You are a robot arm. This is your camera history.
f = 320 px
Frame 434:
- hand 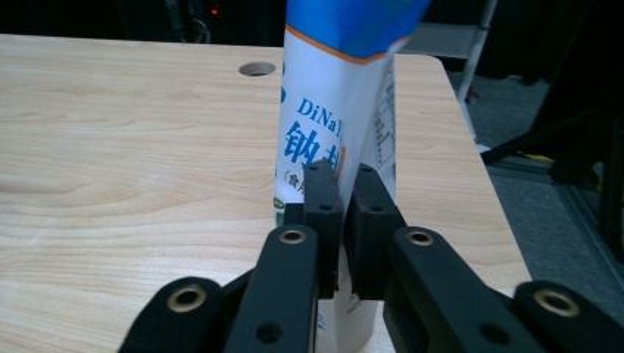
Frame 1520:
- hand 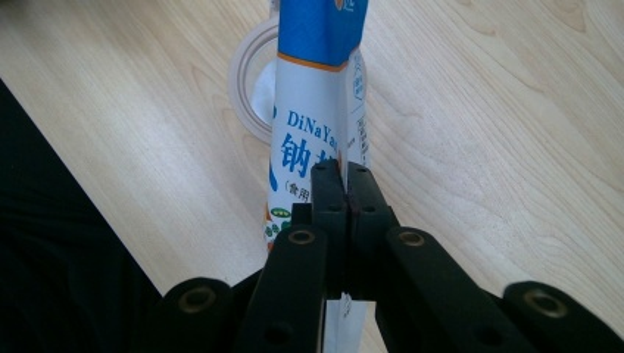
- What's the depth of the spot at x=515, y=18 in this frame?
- 27.3 cm.
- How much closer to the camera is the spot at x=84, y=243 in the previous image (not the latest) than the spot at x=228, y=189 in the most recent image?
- 6.0 cm.
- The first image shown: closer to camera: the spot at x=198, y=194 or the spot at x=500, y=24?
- The spot at x=198, y=194.
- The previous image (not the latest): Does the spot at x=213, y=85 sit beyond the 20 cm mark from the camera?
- Yes.
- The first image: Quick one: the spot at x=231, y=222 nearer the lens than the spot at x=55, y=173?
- Yes.
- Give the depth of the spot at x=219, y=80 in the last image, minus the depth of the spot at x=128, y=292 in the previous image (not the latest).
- 9.0 cm.
